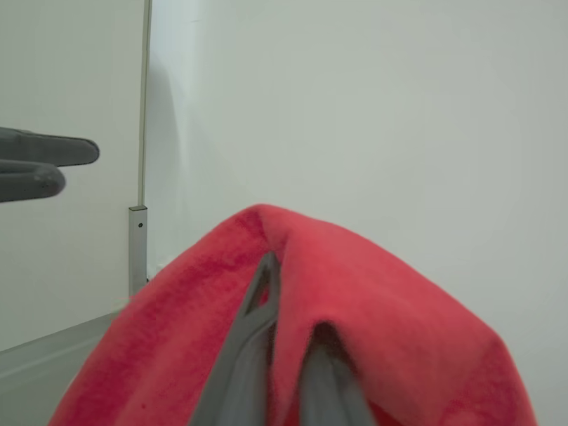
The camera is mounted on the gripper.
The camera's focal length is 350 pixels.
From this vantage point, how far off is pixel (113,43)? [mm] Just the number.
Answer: 527
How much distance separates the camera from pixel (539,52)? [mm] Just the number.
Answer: 443
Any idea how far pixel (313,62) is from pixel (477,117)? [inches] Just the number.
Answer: 10.4
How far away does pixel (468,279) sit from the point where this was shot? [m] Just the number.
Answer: 0.523
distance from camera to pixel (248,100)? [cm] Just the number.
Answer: 64.6
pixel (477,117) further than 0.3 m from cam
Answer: yes
